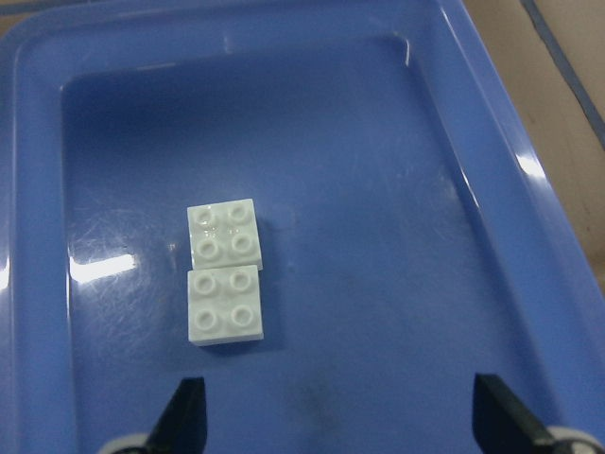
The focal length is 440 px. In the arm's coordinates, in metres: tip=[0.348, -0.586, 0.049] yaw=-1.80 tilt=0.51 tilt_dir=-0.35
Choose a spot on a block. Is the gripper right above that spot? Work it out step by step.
Block: at (225, 314)
Spot straight below the gripper: (324, 394)
Error right in the image ≈ -0.046 m
Error up in the image ≈ 0.032 m
Image right, in the arm's axes = (cos(yaw), sin(yaw)) = (cos(-1.80), sin(-1.80)) = (-0.227, -0.974)
Image up, in the arm's axes = (-sin(yaw), cos(yaw)) = (0.974, -0.227)
Move = error right × image right + error up × image up = -0.046 × (-0.227, -0.974) + 0.032 × (0.974, -0.227) = (0.042, 0.038) m
Goal = tip + move = (0.348, -0.586) + (0.042, 0.038) = (0.390, -0.548) m
Distance to move = √(0.042² + 0.038²) = 0.057 m
Lined up (within 0.02 m)? 0.057 ≥ 0.02, so no
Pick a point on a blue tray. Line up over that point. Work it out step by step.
Blue tray: at (425, 262)
Spot straight below the gripper: (324, 394)
Error right in the image ≈ 0.055 m
Error up in the image ≈ 0.064 m
Image right, in the arm's axes = (cos(yaw), sin(yaw)) = (cos(-1.80), sin(-1.80)) = (-0.227, -0.974)
Image up, in the arm's axes = (-sin(yaw), cos(yaw)) = (0.974, -0.227)
Move = error right × image right + error up × image up = 0.055 × (-0.227, -0.974) + 0.064 × (0.974, -0.227) = (0.050, -0.068) m
Goal = tip + move = (0.348, -0.586) + (0.050, -0.068) = (0.398, -0.654) m
Distance to move = √(0.050² + (-0.068)²) = 0.084 m
Lined up to begin with (within 0.02 m)? 0.084 ≥ 0.02, so no
